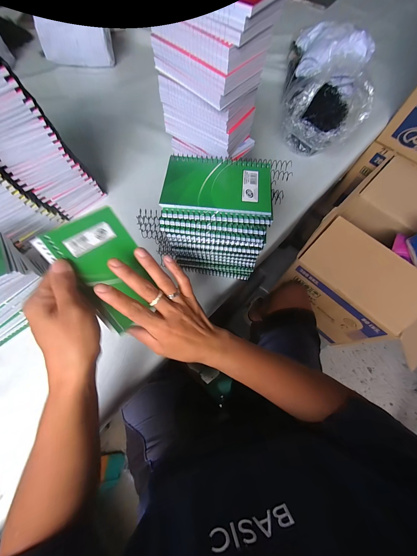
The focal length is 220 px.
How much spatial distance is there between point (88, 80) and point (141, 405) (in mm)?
921

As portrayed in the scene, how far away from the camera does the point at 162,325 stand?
0.233 m

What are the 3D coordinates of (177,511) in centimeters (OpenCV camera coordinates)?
(-4.6, 35.0, 32.5)

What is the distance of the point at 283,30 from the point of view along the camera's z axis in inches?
32.26

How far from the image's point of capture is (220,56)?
0.244 meters

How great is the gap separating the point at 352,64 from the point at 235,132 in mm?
314

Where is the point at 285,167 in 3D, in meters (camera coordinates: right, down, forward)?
(0.187, -0.271, 0.530)

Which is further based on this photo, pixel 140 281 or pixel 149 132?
pixel 149 132

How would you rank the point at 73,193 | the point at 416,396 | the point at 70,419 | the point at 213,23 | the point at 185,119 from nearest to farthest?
the point at 70,419 → the point at 213,23 → the point at 185,119 → the point at 73,193 → the point at 416,396

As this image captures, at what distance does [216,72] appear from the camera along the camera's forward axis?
0.838 feet

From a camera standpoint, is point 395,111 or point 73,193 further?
point 395,111

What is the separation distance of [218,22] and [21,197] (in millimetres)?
358

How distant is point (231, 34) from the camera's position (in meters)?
0.229

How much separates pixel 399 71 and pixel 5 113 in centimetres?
94.3

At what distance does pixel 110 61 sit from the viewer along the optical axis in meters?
0.626

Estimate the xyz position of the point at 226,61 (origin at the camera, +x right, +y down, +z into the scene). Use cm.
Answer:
(2.0, -24.3, 24.3)

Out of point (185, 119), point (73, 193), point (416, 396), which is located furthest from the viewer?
point (416, 396)

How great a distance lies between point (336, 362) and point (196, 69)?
126.3 centimetres

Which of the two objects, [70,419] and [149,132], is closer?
[70,419]

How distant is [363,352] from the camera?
1.116m

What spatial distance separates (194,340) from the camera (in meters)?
0.256

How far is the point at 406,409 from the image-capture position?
1.024 meters

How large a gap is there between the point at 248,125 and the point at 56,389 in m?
0.454
